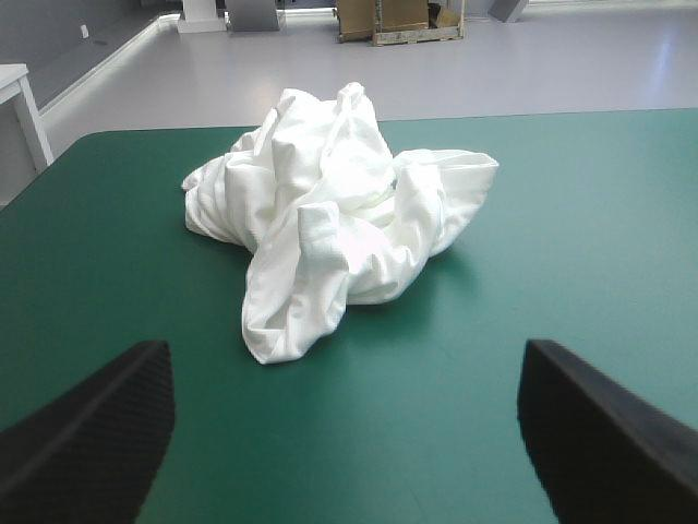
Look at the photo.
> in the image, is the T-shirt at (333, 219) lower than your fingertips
No
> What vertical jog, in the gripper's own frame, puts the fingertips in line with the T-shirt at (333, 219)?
Down by 3.3cm
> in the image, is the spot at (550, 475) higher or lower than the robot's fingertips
Lower
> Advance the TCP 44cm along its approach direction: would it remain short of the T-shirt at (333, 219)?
No
